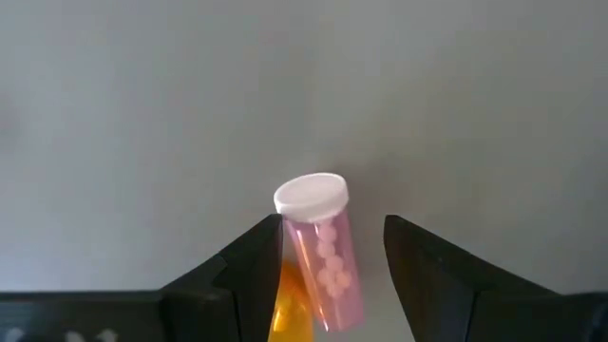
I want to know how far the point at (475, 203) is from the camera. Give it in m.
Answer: It's roughly 0.136 m from the lens.
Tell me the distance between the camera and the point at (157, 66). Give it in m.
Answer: Its depth is about 0.112 m.
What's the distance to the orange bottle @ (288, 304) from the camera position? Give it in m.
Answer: Roughly 0.122 m.
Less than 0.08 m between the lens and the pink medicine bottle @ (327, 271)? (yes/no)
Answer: no
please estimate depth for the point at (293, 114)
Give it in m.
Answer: Depth: 0.120 m.
